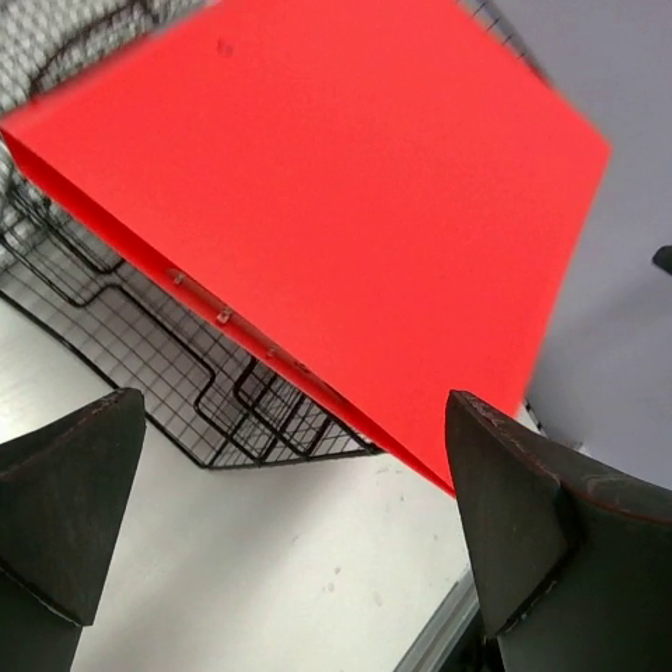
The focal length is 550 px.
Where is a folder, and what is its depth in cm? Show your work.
Pixel: (322, 210)
Edge pixels: (165, 32), (545, 330)
Apparent size = √((545 − 165)² + (330 − 32)²) = 483 px
True size ≈ 23.7 cm
Depth = focal length × true size / apparent size = 550 × 23.7 / 483 = 27.0 cm
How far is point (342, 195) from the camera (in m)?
0.26
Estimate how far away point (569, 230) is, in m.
0.33
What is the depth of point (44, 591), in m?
0.10
